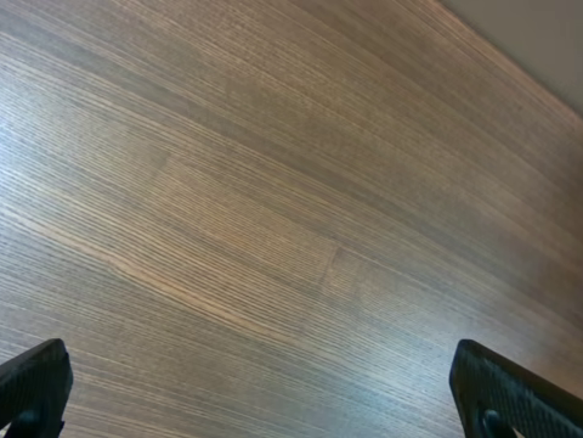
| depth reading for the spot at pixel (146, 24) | 12.0 inches |
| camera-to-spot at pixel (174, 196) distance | 11.9 inches |
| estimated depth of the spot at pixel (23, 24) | 10.6 inches |
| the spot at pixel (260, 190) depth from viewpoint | 13.0 inches |
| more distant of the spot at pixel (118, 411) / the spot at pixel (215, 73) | the spot at pixel (215, 73) |
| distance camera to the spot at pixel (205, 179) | 12.3 inches |
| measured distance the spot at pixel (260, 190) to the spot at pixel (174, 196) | 2.8 inches |
